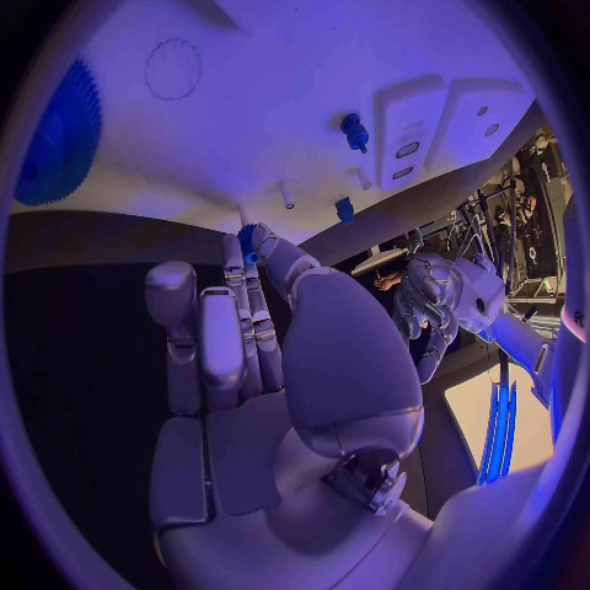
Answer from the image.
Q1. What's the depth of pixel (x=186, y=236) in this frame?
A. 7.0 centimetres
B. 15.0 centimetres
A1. B

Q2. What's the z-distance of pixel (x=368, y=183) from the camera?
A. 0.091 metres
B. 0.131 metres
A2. B

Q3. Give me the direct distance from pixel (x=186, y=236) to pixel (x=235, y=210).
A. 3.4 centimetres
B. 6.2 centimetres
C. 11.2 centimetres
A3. B

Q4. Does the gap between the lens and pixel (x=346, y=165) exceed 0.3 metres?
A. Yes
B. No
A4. B

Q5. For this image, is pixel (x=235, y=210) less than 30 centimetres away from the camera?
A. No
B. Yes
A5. B

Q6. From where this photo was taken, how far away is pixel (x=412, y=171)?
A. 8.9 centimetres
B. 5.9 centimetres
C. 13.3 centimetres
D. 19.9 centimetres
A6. C

